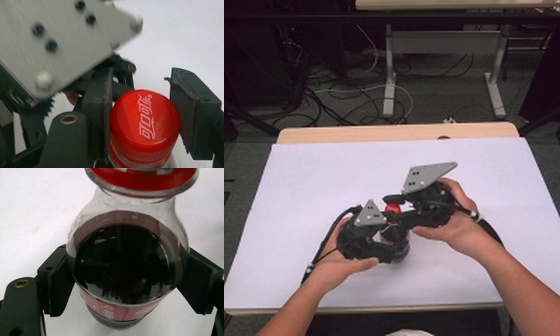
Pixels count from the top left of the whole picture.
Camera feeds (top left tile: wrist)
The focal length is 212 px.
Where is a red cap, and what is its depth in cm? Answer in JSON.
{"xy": [142, 124], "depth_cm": 9.7}
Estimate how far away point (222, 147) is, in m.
0.08
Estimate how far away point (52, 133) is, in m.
0.07
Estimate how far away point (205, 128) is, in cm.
9.1
